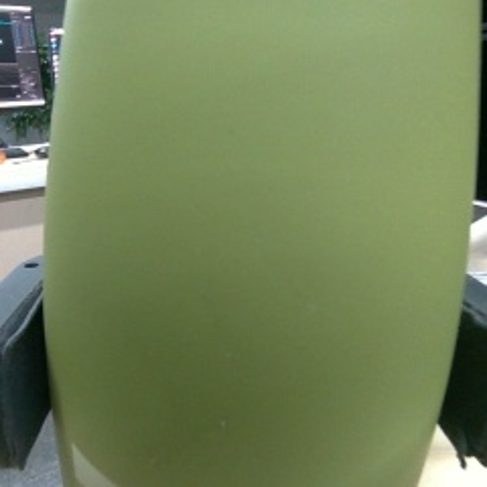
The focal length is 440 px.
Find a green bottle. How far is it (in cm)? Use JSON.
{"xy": [260, 185], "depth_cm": 5.0}
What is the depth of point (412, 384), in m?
0.06
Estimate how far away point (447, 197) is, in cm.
5.5
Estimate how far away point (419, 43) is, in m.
0.05
